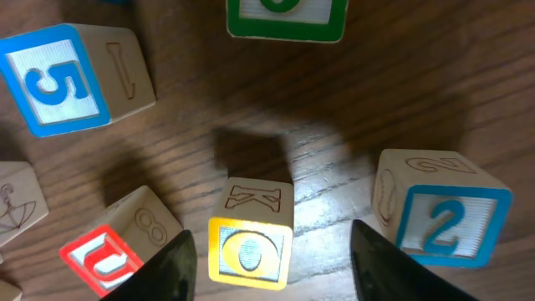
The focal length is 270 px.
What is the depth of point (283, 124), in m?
0.11
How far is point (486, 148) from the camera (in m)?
0.10
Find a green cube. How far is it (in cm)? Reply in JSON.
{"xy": [298, 20], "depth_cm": 6.9}
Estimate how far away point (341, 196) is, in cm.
11.9
